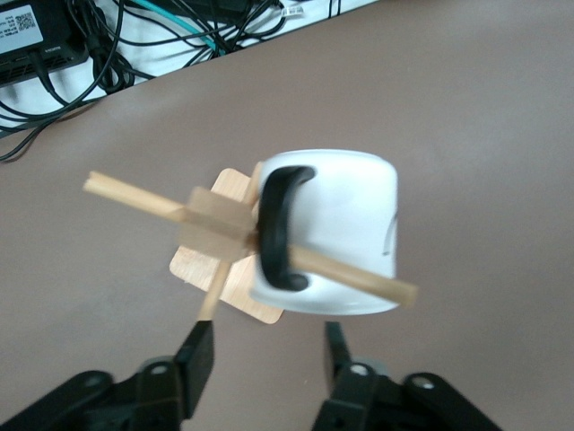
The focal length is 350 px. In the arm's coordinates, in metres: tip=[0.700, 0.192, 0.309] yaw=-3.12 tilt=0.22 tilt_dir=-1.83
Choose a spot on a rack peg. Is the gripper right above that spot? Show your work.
Rack peg: at (345, 271)
Going straight down, the gripper lands at: (269, 293)
Offset right in the picture ≈ 0.035 m
Offset up in the picture ≈ 0.037 m
Picture right, in the arm's axes = (cos(yaw), sin(yaw)) = (cos(-3.12), sin(-3.12)) = (-1.000, -0.022)
Picture up, in the arm's axes = (-sin(yaw), cos(yaw)) = (0.022, -1.000)
Move = offset right × picture right + offset up × picture up = 0.035 × (-1.000, -0.022) + 0.037 × (0.022, -1.000) = (-0.034, -0.038) m
Goal = tip + move = (0.700, 0.192) + (-0.034, -0.038) = (0.666, 0.154) m
Distance to move = √((-0.034)² + (-0.038)²) = 0.051 m
Lined up (within 0.02 m)? 0.051 ≥ 0.02, so no
